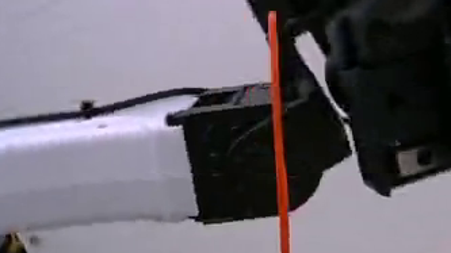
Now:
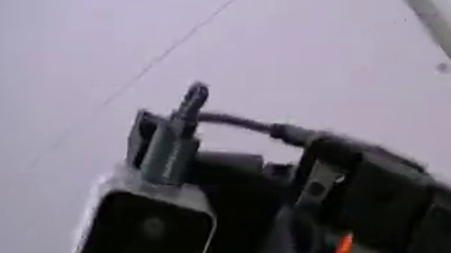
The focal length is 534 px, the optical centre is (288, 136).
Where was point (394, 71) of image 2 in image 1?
hidden
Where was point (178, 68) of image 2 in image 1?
out of view
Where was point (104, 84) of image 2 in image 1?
out of view
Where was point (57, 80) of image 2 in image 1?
out of view
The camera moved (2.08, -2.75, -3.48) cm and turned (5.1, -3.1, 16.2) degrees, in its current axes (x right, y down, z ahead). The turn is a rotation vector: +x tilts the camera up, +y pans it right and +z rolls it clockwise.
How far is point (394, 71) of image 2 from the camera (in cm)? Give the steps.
Same point in image 1: hidden, so can't triangulate
Depth ≈ 87.9 cm
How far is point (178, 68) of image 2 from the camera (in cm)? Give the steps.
Same point in image 1: out of view, so can't triangulate
Depth ≈ 83.1 cm
